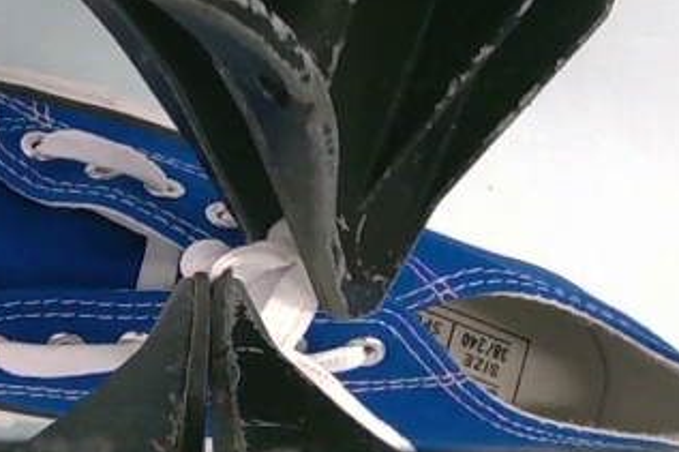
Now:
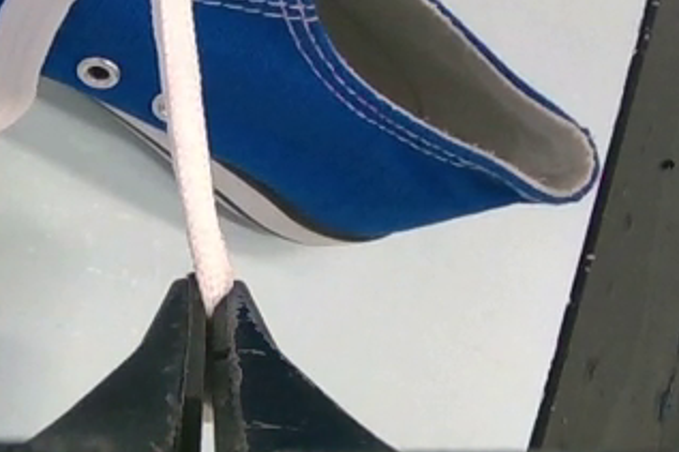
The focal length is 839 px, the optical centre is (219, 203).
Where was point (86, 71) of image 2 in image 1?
hidden
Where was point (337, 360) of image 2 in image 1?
out of view
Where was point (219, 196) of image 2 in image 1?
out of view
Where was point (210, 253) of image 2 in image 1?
out of view
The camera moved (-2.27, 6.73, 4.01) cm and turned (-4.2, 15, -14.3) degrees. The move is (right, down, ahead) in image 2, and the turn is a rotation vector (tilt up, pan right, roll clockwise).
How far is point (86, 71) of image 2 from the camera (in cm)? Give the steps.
In image 1: hidden, so can't triangulate
Estimated depth ≈ 16.9 cm
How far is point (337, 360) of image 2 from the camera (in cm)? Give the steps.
In image 1: out of view, so can't triangulate
Estimated depth ≈ 25.1 cm
